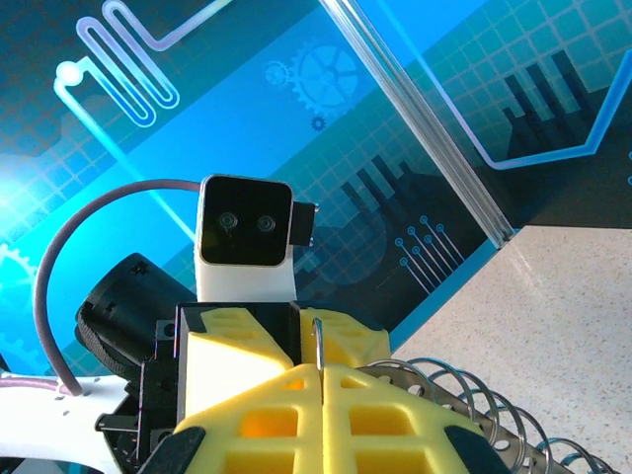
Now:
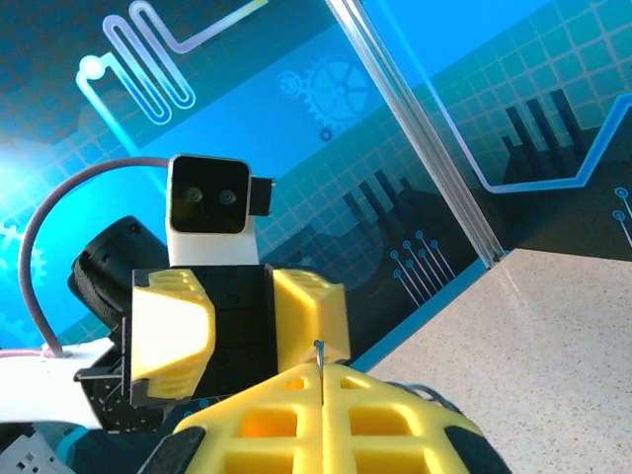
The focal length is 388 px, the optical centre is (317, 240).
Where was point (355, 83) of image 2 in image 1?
[344, 67]
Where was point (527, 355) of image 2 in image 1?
[547, 338]
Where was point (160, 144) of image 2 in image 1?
[147, 147]
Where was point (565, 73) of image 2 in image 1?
[566, 32]
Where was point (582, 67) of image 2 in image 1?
[584, 23]
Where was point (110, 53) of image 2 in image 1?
[86, 57]
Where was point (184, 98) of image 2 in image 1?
[167, 97]
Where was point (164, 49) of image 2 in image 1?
[142, 48]
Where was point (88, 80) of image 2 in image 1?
[66, 87]
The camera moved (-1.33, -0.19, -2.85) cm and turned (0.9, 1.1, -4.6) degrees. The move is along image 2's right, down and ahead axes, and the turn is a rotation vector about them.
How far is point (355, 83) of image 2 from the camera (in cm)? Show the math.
Match in image 1: (344, 67)
Lens distortion: small
With the camera's turn undone = (344, 67) rotated by (-0.9, -1.1, 4.6) degrees = (350, 77)
Shift in y = 77 - 83 = -6 px, too small to triangulate
Estimated depth ≈ 80.2 cm
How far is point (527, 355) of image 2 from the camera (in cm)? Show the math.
Match in image 1: (547, 338)
Lens distortion: small
With the camera's turn undone = (547, 338) rotated by (-0.9, -1.1, 4.6) degrees = (529, 361)
Shift in y = 361 - 355 = 6 px, too small to triangulate
Estimated depth ≈ 55.5 cm
